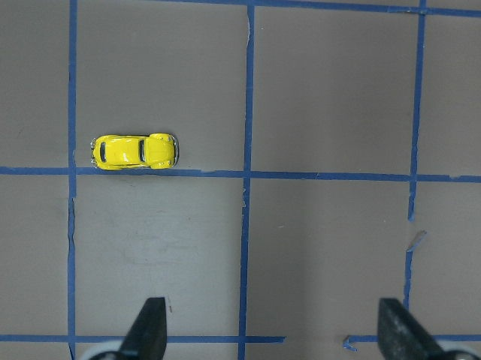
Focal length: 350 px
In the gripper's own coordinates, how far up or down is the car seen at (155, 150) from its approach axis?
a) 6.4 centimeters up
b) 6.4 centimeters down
a
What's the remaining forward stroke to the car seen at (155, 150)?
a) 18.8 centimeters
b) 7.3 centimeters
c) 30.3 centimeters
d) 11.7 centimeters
c
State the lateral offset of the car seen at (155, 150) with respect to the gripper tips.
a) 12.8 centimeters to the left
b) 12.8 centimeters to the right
a
